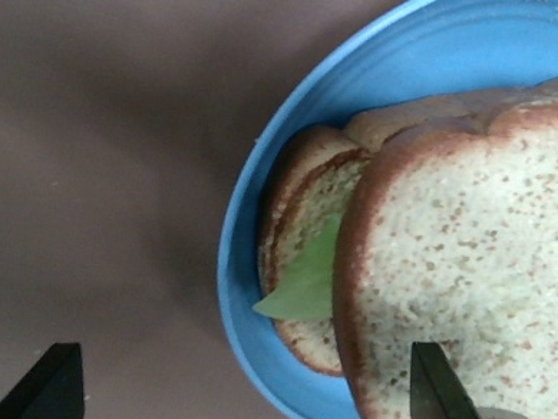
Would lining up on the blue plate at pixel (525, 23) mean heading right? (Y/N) Y
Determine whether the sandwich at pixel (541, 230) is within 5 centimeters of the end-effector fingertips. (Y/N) N
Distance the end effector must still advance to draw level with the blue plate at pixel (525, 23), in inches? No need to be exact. 1
